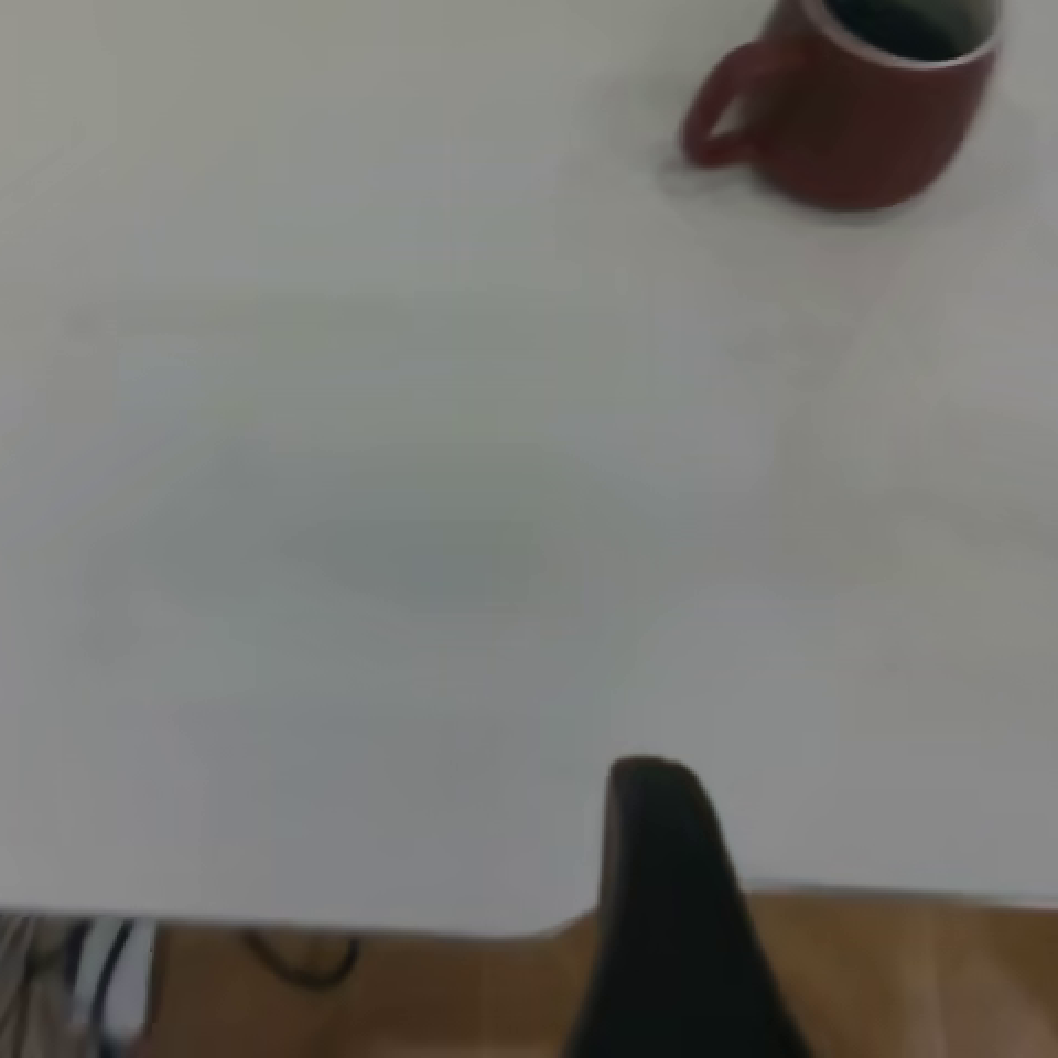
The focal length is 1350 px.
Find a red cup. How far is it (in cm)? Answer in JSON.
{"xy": [851, 122], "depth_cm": 53.2}
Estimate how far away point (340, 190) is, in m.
0.592
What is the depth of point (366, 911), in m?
0.474
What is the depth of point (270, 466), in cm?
54.0
